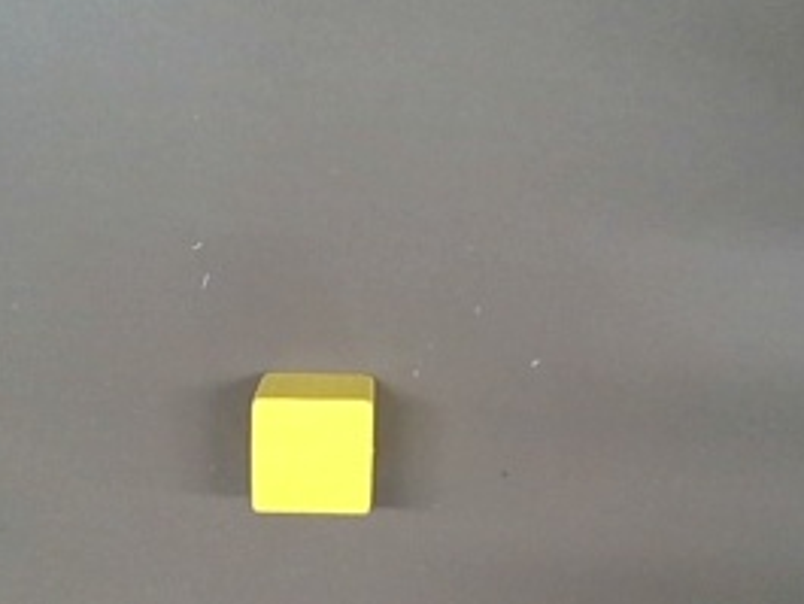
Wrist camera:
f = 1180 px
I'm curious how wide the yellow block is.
4.8 centimeters.

